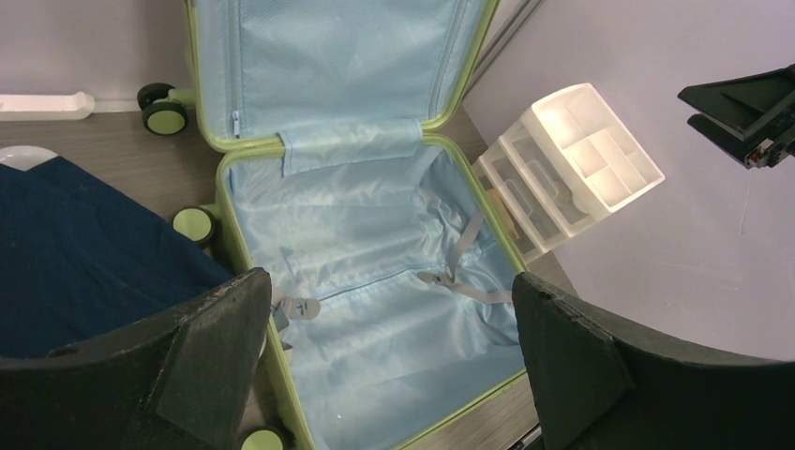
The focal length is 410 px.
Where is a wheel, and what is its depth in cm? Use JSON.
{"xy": [164, 112], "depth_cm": 53.6}
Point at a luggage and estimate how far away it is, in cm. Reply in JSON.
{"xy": [357, 210], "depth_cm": 71.7}
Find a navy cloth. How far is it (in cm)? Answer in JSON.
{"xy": [100, 266], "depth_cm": 38.8}
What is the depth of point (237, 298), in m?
0.12
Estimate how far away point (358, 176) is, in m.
0.71
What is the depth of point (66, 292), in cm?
36.5
